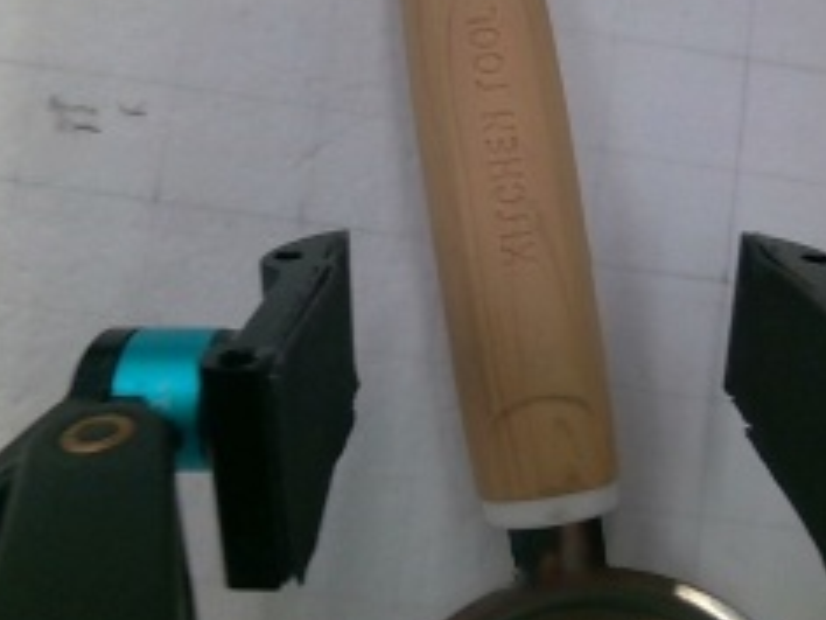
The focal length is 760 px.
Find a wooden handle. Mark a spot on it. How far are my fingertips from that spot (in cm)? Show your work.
Where the fingertips would meet: pixel (534, 302), depth ≈ 11.4 cm
Wooden handle: pixel (481, 50), depth ≈ 11.3 cm
Forward = object depth − fingertip depth = 11.3 − 11.4 = -0.1 cm
Right of the fingertips ≈ -0.8 cm
Down from the fingertips ≈ -3.7 cm
Total distance = √(forward² + right² + down²) = √((-0.1)² + (-0.8)² + (-3.7)²) = 3.8 cm
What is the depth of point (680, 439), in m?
0.13
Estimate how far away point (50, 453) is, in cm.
6.1
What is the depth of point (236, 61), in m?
0.13
